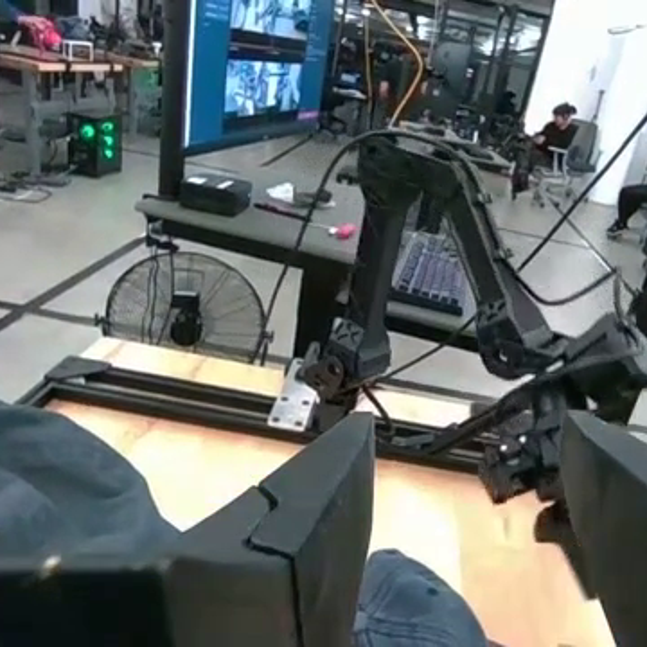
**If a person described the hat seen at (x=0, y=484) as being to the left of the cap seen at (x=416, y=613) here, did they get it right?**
Yes.

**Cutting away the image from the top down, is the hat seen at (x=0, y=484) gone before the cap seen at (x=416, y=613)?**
Yes.

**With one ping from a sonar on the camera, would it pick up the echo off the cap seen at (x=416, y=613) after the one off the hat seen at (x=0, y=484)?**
Yes.

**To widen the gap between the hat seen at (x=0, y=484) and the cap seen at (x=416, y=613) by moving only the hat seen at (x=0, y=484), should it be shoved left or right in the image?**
Left.

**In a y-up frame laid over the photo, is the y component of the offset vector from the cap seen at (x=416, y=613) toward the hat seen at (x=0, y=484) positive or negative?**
Positive.

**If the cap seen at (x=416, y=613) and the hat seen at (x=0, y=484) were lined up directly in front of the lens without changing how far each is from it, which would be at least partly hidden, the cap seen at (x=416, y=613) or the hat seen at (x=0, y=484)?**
The cap.

